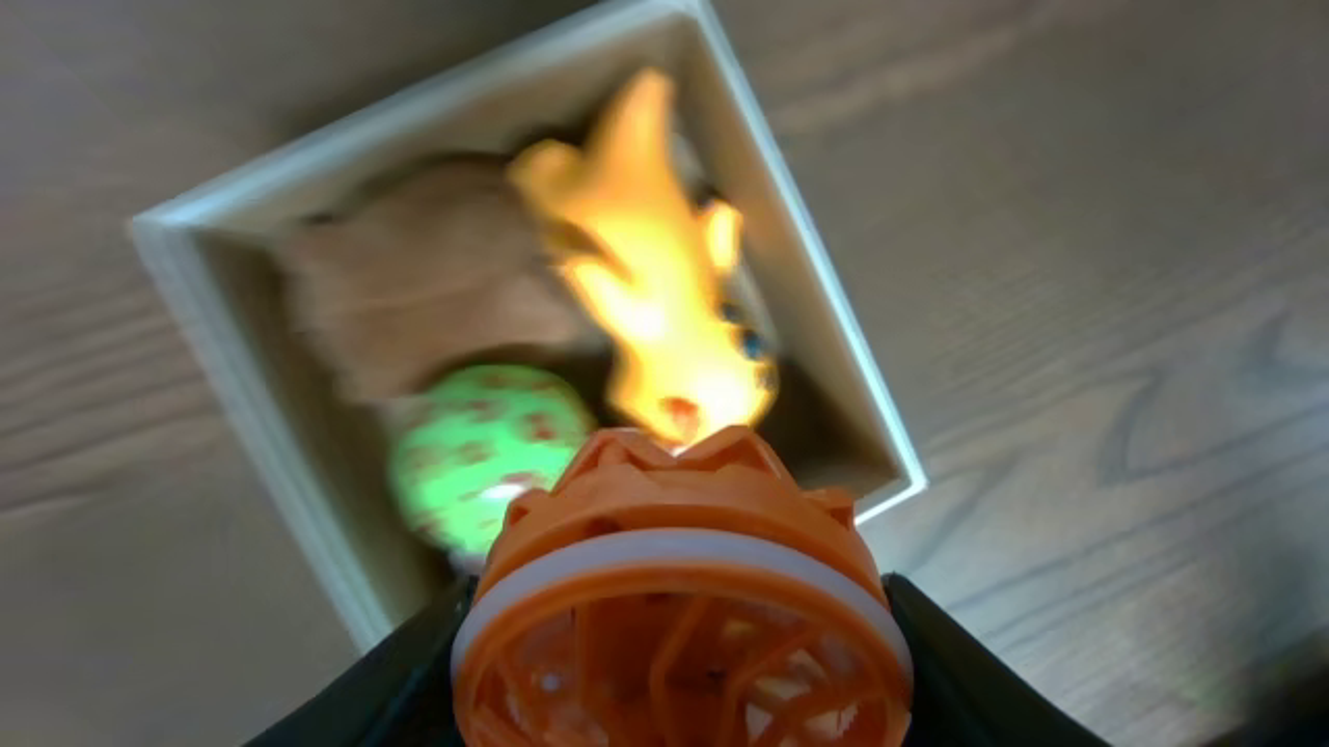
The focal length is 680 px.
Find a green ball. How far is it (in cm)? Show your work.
Pixel: (495, 436)
Opposite edges: (407, 521), (552, 376)
Size in the image = sqrt((552 - 407)**2 + (521 - 376)**2) = 205 px
True size ~ 6.7 cm
Distance from the camera = focal length * true size / size in the image = 680 * 6.7 / 205 = 22.2 cm
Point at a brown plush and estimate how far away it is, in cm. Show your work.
Pixel: (426, 289)
Opposite edges: (294, 309), (539, 245)
Size in the image = sqrt((539 - 294)**2 + (309 - 245)**2) = 253 px
True size ~ 8.9 cm
Distance from the camera = focal length * true size / size in the image = 680 * 8.9 / 253 = 23.9 cm
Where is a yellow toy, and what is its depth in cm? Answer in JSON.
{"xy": [644, 250], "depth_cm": 24.7}
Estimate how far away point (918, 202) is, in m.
0.327
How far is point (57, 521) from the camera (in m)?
0.299
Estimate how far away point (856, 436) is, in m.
0.259
